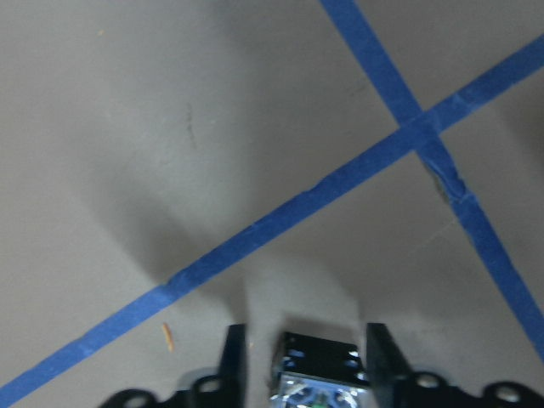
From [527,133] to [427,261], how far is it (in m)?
0.06

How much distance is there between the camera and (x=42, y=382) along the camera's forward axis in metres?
0.18

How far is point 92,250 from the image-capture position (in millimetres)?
166

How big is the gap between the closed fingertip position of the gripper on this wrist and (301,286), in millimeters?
24

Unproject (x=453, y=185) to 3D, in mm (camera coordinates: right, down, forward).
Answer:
(70, -8, 153)

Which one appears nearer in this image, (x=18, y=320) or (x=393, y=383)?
(x=393, y=383)

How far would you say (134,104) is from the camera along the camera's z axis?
5.94 inches

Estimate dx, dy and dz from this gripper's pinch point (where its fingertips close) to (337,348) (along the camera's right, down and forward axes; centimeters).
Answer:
(1.4, 0.3, 0.6)

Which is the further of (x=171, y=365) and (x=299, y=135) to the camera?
(x=171, y=365)

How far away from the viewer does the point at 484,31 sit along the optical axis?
0.14m

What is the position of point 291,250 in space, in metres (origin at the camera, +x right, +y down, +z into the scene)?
(0.007, 0.018, 0.162)

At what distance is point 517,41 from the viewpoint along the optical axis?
0.459ft

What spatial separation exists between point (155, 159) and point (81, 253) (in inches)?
2.09

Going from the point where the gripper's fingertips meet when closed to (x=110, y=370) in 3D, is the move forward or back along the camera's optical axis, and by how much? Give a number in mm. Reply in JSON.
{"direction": "forward", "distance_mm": 19}

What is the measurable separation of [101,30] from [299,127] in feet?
0.27

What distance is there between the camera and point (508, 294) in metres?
0.16

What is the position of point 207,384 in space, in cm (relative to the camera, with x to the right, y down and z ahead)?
(-1.9, 5.0, 11.1)

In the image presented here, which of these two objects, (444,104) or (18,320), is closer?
(444,104)

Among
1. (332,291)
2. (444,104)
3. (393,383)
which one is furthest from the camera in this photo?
(332,291)

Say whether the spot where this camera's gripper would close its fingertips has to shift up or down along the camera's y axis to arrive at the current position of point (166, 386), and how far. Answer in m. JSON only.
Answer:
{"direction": "down", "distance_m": 0.025}

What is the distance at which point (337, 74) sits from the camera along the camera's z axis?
0.476 feet

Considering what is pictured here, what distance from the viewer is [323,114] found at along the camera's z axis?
14.9 cm

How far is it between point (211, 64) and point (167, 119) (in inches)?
1.05

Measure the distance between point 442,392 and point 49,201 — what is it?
157 mm

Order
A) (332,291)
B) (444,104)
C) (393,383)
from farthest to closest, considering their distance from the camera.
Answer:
(332,291) > (444,104) > (393,383)

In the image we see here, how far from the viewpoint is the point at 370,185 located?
0.507 feet

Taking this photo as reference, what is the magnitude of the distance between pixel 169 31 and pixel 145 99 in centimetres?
2.7
